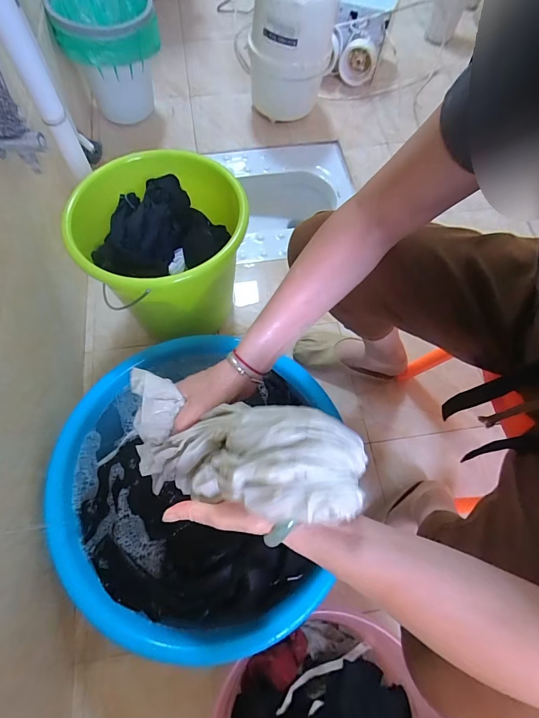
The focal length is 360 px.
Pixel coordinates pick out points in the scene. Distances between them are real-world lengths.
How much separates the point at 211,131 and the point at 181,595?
1.202 metres

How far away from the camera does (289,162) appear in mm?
1102

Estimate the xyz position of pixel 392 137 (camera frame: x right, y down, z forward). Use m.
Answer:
(0.391, -0.709, 1.159)

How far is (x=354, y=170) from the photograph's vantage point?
1.142 m

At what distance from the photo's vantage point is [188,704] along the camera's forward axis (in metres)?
0.589

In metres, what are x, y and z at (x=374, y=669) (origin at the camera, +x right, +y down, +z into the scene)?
(0.170, 0.506, 0.586)

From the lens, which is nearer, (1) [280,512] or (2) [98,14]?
(1) [280,512]

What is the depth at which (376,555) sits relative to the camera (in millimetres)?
288

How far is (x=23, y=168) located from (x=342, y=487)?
75.9cm

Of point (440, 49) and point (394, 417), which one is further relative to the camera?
point (440, 49)

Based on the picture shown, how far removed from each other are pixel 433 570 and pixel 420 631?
0.149ft

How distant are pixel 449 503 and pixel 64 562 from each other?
61.0cm

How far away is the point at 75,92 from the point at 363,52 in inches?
35.40

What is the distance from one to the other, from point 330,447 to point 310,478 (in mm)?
28

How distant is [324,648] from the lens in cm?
60.0

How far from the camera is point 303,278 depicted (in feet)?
1.241

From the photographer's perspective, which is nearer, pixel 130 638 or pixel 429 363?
pixel 130 638

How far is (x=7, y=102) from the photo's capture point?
541 millimetres

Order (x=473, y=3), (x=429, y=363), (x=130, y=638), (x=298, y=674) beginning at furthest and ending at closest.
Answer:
1. (x=473, y=3)
2. (x=429, y=363)
3. (x=298, y=674)
4. (x=130, y=638)

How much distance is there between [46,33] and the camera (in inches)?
33.50

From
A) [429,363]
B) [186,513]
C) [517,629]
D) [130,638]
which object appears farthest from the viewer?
[429,363]

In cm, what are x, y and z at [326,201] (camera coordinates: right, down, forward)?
(18.0, -50.6, 115.6)

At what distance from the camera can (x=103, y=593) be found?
523mm
